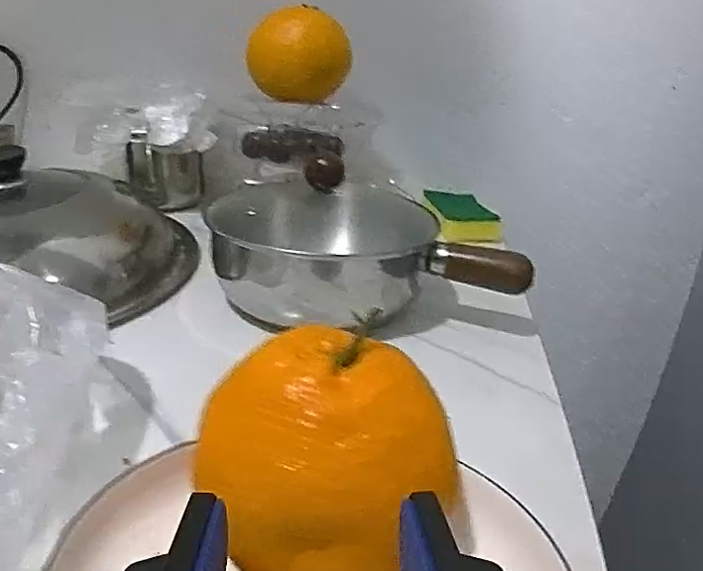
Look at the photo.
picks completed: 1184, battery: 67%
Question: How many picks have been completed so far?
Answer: So far, 1184 picks have been completed.

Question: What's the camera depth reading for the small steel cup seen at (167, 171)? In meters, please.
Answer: 0.596 meters

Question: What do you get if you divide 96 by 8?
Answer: 12

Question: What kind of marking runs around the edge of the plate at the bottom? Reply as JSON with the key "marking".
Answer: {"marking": "thin dark line along the rim"}

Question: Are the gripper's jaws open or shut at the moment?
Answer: Open, around the fruit

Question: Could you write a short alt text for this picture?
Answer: A gripper reaches around an orange fruit on a plate, with a saucepan and other kitchen items on a white counter behind it.

